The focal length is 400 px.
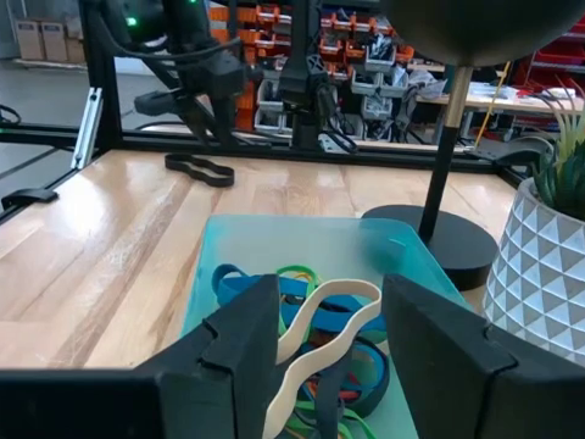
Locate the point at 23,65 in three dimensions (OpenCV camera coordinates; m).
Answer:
(-3.214, -1.843, 4.714)

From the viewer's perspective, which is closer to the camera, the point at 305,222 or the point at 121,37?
the point at 305,222

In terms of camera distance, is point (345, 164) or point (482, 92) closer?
point (345, 164)

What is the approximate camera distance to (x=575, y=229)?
25.2cm

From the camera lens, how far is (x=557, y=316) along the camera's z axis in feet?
0.89

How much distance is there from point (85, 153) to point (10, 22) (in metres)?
5.45

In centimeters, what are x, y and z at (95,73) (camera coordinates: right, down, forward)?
(-33.0, -24.4, 66.3)

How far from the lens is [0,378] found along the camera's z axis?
0.115ft

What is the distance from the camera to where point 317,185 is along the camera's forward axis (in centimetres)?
62.5

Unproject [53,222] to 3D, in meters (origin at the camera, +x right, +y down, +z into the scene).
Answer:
(-0.280, 0.004, 0.460)

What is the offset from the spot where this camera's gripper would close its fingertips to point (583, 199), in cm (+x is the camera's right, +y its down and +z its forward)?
(18.2, -3.3, 15.2)

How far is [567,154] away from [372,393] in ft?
0.73

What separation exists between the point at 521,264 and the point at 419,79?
2.15 meters

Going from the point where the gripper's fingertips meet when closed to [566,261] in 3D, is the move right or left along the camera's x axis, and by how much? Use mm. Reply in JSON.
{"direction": "right", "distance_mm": 170}

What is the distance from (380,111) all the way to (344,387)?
2.16 metres

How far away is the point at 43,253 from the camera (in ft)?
1.32

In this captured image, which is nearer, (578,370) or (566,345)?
(578,370)

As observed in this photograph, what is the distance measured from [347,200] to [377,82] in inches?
69.38

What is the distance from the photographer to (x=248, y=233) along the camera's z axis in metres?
0.37

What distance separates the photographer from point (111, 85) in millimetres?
682

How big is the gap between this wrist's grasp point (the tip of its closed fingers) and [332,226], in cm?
26.8

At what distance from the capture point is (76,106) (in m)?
3.39

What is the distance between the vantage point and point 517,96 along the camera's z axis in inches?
94.81

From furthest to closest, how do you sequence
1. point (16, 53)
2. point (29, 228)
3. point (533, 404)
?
point (16, 53) > point (29, 228) > point (533, 404)

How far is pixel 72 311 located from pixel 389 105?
2169 mm

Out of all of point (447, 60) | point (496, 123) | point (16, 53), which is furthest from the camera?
point (16, 53)

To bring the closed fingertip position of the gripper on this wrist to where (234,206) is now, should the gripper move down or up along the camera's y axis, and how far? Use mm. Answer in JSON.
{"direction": "up", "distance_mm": 37}
